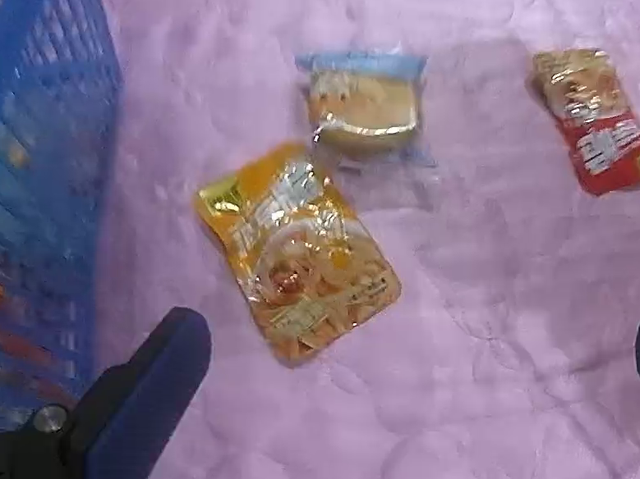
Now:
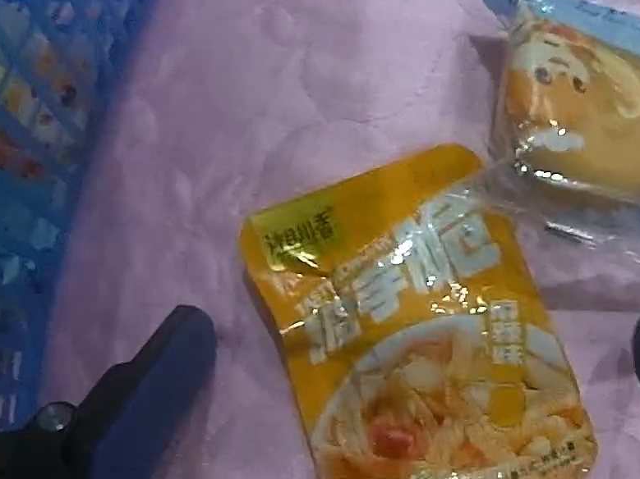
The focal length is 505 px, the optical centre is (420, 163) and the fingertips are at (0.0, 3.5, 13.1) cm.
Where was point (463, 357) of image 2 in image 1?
[312, 237]
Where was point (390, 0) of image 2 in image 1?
[252, 73]
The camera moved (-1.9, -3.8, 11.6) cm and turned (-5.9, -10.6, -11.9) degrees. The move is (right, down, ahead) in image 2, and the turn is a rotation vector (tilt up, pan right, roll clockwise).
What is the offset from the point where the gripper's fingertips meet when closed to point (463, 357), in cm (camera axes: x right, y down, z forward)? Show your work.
In image 1: (312, 237)
Lens distortion: small
Corrected for the turn = (312, 237) rotated by (5.9, 10.6, 11.9) degrees = (400, 170)
Parallax in y = 170 - 357 = -187 px
Pixels from centre = 170 - 163 = 7 px
Depth = (focal length × move down - pixels from centre × move ahead) / parallax = (505 × (-3.8) - 7 × 11.6) / (-187) = (-1919 - 81.2) / (-187) = -2000.2 / (-187) = 10.7 cm
Right of the camera ≈ 1.0 cm
Down from the camera ≈ 4.4 cm
From the fingertips = (right, down, depth) - fingertips = (1.0, 4.4, 10.7) - (0.0, 3.5, 13.1) = (1.0, 0.9, -2.4) cm
Would closing now pinch that exact spot? maybe
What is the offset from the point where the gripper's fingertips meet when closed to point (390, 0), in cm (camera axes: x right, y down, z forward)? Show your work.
In image 1: (252, 73)
Lens distortion: too large to triangulate
Estimated depth ≈ 14.5 cm
Right of the camera ≈ -0.9 cm
Down from the camera ≈ -4.9 cm
From the fingertips = (right, down, depth) - fingertips = (-0.9, -4.9, 14.5) - (0.0, 3.5, 13.1) = (-0.9, -8.4, 1.4) cm
Would closing now pinch that exact spot? no
